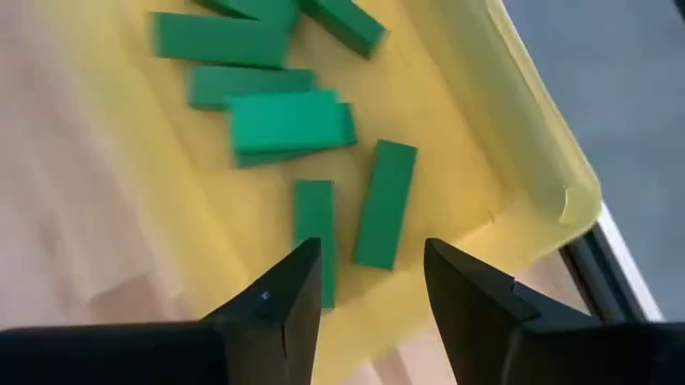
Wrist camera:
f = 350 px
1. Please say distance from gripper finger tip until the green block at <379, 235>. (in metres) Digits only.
0.089
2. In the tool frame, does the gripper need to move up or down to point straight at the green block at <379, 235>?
down
